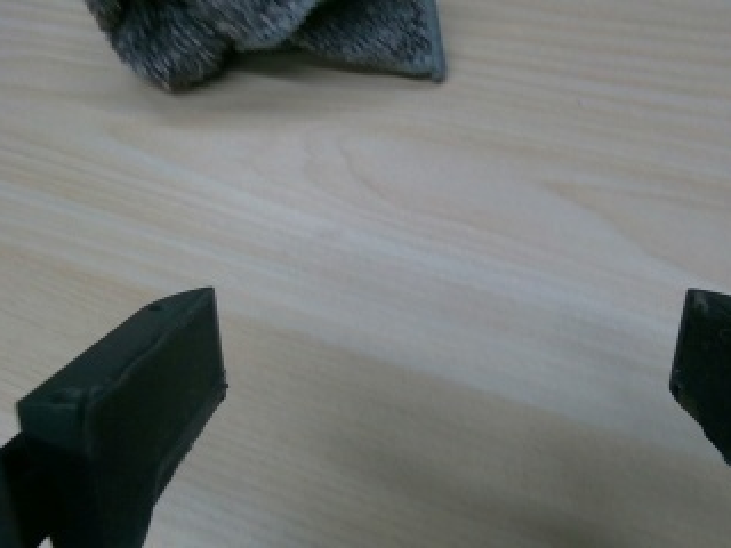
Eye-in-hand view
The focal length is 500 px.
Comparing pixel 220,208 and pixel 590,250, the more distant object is pixel 220,208.
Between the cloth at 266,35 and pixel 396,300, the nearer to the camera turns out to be pixel 396,300.
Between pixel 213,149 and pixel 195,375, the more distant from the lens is pixel 213,149.
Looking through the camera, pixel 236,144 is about 17.9 centimeters away.
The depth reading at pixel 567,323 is 13.4 centimeters.
